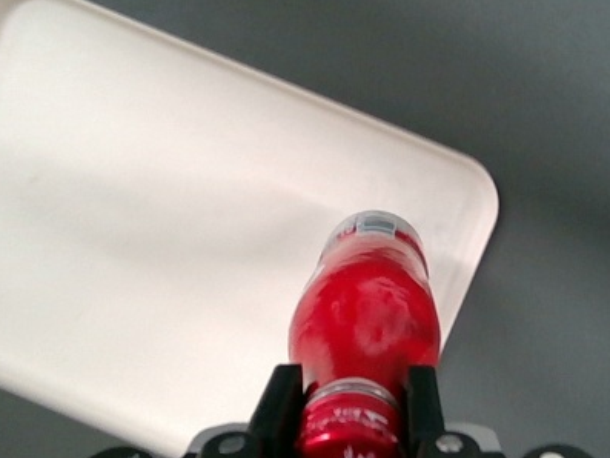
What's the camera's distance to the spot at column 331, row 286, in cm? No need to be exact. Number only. 18
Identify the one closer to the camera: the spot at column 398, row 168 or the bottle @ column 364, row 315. bottle @ column 364, row 315
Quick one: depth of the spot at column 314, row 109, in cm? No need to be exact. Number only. 41
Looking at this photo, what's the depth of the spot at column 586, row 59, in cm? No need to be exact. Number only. 38
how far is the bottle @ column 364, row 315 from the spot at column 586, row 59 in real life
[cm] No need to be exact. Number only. 31
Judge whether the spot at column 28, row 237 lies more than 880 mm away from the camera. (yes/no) No.
